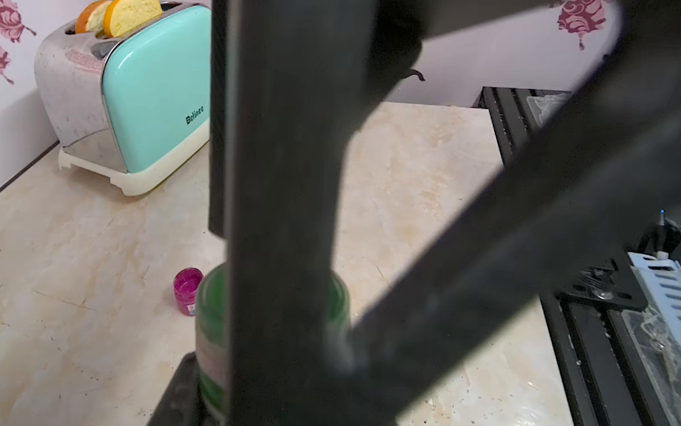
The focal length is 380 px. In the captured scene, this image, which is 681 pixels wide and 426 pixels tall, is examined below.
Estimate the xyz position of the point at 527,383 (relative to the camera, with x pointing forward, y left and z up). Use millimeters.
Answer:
(366, -144, -125)

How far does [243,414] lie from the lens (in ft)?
0.211

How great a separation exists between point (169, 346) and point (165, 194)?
0.219 metres

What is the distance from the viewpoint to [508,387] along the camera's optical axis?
36.1 centimetres

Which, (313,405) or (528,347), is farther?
(528,347)

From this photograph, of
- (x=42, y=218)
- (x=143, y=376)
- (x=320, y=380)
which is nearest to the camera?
(x=320, y=380)

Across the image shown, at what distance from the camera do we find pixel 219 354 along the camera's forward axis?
0.073 m

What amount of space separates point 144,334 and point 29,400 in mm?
104

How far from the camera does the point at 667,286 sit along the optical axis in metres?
0.441

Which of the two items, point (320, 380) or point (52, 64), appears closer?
point (320, 380)

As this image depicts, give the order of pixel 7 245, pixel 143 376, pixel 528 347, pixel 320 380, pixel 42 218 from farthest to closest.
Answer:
1. pixel 42 218
2. pixel 7 245
3. pixel 528 347
4. pixel 143 376
5. pixel 320 380

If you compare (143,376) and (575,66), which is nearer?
(143,376)

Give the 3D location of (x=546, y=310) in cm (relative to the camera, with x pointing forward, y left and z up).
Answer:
(42.0, -18.7, -8.1)

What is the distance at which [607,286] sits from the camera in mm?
429

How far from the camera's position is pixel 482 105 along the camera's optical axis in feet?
2.383

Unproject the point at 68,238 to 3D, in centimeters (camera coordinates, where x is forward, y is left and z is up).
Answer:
(43.4, 34.6, -3.3)

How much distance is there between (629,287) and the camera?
43.1cm

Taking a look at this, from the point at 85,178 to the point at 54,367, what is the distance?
287 mm

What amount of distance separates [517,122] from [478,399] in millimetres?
437

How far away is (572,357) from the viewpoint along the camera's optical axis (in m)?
0.387

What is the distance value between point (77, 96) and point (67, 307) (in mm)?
239

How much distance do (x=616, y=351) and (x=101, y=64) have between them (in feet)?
1.895

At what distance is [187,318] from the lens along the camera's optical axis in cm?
37.4
